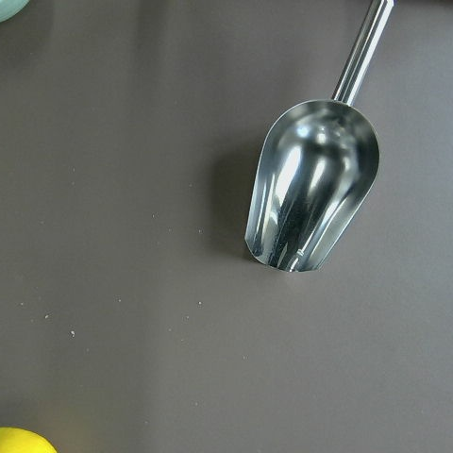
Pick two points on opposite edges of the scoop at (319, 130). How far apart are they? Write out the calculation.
True size ≈ 8.6 cm
Edges: (277, 120), (377, 145)
Size in pixels = sqrt((377 - 277)^2 + (145 - 120)^2) = 103 px
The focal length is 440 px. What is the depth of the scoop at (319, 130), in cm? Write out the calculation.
Distance from the camera = focal length * true size / size in pixels = 440 * 8.6 / 103 = 36.7 cm
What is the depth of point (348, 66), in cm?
36.8
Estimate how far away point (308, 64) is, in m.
0.411
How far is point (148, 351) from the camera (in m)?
0.384
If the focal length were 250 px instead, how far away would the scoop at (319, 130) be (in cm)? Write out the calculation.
Distance from the camera = focal length * true size / size in pixels = 250 * 8.6 / 103 = 20.9 cm
